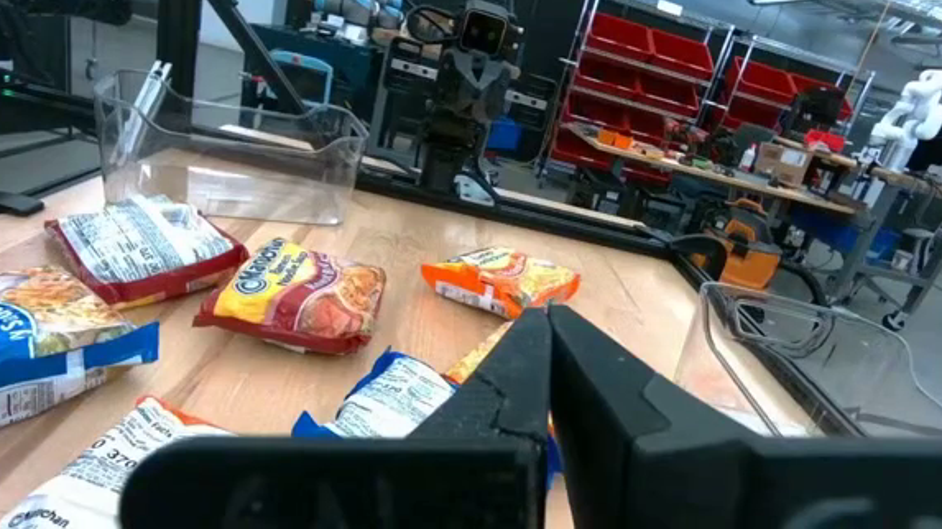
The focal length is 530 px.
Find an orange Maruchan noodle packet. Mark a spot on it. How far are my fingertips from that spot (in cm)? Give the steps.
Where the fingertips would meet: at (543, 326), depth ≈ 10.9 cm
Orange Maruchan noodle packet: at (500, 281), depth ≈ 48.8 cm
Ahead = object depth - fingertip depth = 48.8 - 10.9 = 37.9 cm
Right of the fingertips ≈ -0.2 cm
Down from the fingertips ≈ 2.4 cm
Distance = √(ahead² + right² + down²) = √(37.9² + (-0.2)² + 2.4²) = 38.0 cm
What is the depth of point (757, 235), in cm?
288.3
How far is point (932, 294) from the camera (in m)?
4.206
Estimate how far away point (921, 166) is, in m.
3.246
